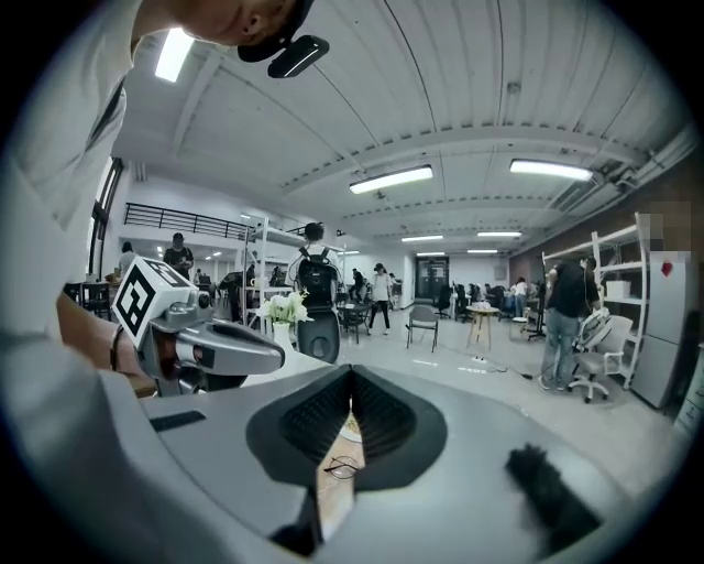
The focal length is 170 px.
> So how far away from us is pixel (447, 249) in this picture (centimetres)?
481.5 cm
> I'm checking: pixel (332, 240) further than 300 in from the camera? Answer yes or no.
No
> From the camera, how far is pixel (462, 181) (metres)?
2.291 m
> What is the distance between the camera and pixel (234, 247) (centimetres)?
561.6 cm
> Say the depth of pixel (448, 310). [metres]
4.969 m
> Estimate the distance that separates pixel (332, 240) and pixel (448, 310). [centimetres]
421.4 cm
